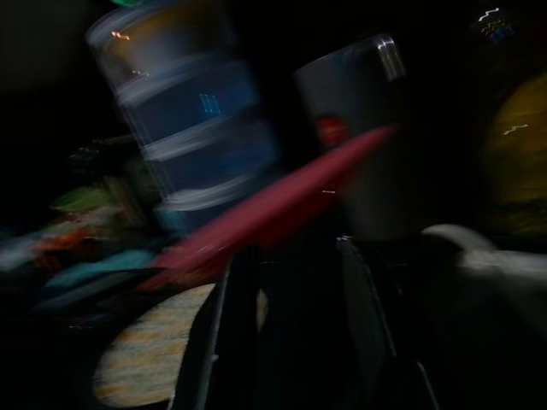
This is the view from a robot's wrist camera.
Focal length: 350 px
depth order the spot at (x=179, y=62) vs the spot at (x=338, y=61) - farther - The spot at (x=179, y=62).
sensor-to-spot at (x=518, y=237) distance - 14.5 inches.
spatial distance the spot at (x=192, y=135) to the spot at (x=518, y=237) - 18.0 inches.
sensor-to-spot at (x=441, y=226) distance - 16.4 inches.
the spot at (x=143, y=128) ↔ the spot at (x=520, y=203) distance - 21.0 inches.
